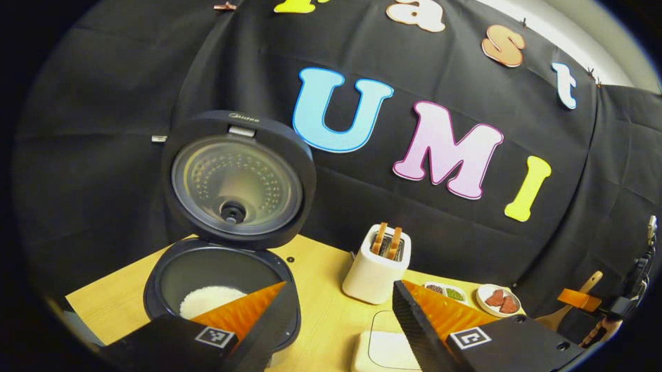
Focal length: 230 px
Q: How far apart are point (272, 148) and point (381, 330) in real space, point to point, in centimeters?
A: Roughly 49.7 cm.
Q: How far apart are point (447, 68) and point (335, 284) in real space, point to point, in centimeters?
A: Roughly 86.2 cm.
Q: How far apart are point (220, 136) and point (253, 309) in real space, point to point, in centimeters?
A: Roughly 22.3 cm.
